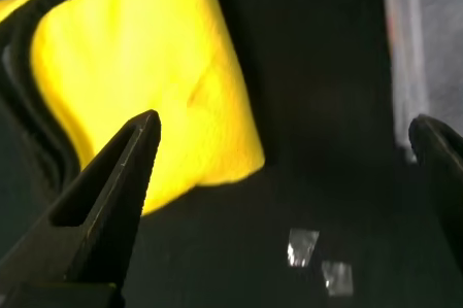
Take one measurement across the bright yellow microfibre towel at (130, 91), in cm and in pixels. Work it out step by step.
Physical size: about 10.7 cm
Endpoints: (56, 118), (234, 54)
Size in the image = sqrt((234 - 56)^2 + (118 - 54)^2) = 189 px
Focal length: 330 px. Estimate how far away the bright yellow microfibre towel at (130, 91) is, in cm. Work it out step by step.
Distance = focal length * physical size / size in the image = 330 * 10.7 / 189 = 18.7 cm
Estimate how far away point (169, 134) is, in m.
0.19
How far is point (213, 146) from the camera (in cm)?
18.9
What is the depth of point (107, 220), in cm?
7.9
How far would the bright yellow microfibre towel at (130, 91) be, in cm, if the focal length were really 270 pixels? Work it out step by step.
Distance = focal length * physical size / size in the image = 270 * 10.7 / 189 = 15.3 cm
